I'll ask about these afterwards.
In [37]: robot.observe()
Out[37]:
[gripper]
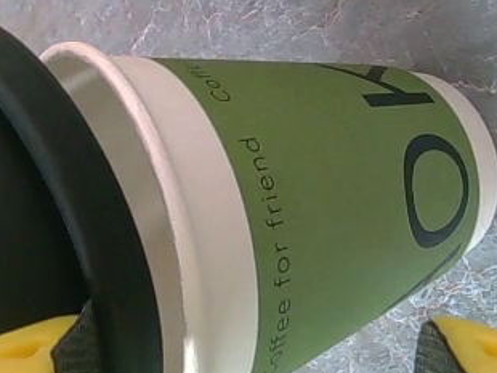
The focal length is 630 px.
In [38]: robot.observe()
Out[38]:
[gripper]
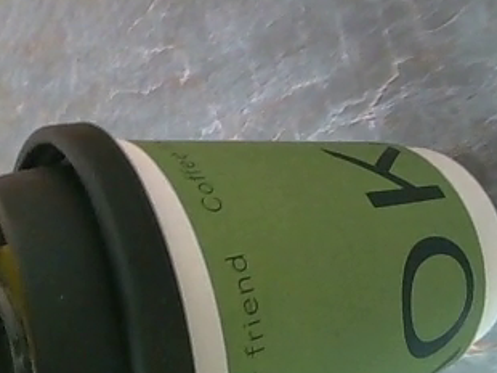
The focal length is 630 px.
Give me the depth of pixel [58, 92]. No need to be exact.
About 0.48 m.
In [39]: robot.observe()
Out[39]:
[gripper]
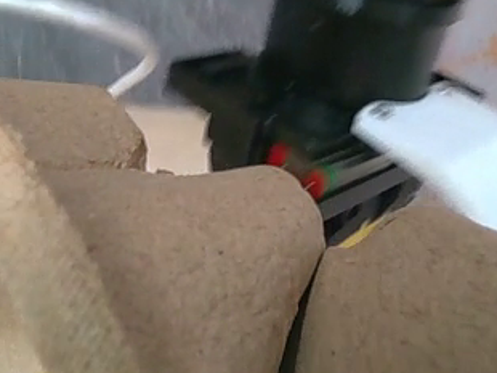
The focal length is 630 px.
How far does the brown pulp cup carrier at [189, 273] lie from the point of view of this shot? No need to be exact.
0.07 m.
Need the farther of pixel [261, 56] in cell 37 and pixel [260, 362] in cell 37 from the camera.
The farther one is pixel [261, 56] in cell 37.
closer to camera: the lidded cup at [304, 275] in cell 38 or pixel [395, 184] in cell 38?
The lidded cup at [304, 275] in cell 38 is closer to the camera.
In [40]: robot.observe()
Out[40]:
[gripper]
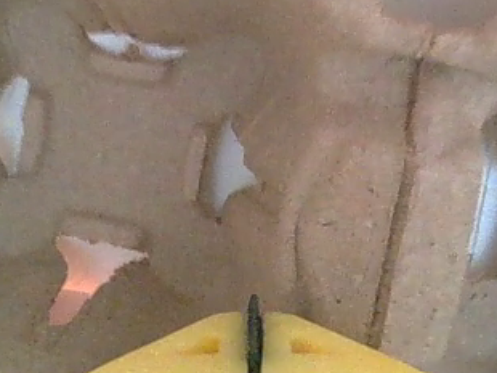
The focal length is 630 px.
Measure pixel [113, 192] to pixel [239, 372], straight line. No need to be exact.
It comes to 0.07 m.
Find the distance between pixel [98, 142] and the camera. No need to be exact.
It's about 0.14 m away.
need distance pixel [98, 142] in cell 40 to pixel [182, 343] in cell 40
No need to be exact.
It's about 0.07 m.
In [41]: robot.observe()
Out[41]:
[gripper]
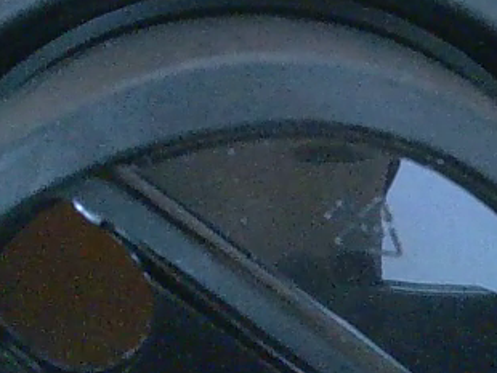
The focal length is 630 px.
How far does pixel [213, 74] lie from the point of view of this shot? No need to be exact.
That's 0.05 m.
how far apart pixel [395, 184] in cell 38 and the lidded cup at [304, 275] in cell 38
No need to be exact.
~0.04 m
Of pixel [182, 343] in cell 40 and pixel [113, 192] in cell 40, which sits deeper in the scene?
Pixel [113, 192] in cell 40 is further away.
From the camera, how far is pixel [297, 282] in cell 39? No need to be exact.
0.08 m.
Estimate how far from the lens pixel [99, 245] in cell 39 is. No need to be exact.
Maybe 0.07 m.
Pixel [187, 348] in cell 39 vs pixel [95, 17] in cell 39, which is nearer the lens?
The nearer one is pixel [187, 348] in cell 39.
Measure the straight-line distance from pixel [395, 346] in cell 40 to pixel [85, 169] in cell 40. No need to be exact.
Best guess: 0.08 m.
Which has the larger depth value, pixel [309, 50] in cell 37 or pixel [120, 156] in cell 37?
Pixel [309, 50] in cell 37.
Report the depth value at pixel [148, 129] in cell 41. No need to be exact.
The camera is 0.05 m from pixel [148, 129] in cell 41.
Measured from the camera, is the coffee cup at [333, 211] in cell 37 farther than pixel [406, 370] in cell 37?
No
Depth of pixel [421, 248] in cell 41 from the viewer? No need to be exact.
Somewhere near 0.05 m.
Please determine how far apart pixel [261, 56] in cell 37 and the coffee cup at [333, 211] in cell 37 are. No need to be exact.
About 0.14 m apart.
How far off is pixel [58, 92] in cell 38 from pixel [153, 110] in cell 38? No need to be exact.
Somewhere around 0.15 m.
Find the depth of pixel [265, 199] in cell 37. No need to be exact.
0.11 m or so.
